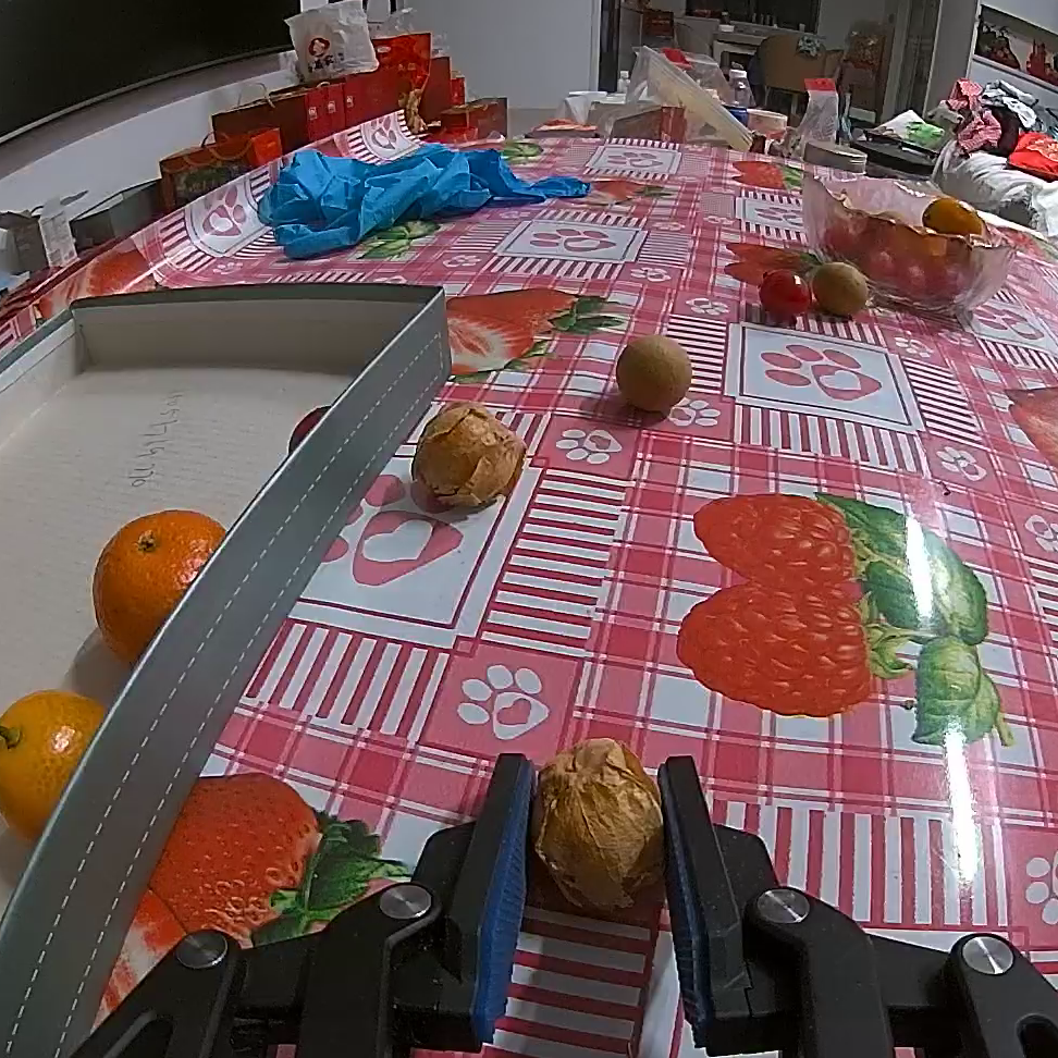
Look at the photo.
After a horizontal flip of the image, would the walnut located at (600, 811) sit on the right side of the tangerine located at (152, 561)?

No

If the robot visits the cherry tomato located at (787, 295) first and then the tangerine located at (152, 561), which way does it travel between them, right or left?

Left

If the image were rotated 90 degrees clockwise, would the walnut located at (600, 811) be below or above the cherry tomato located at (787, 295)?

Above

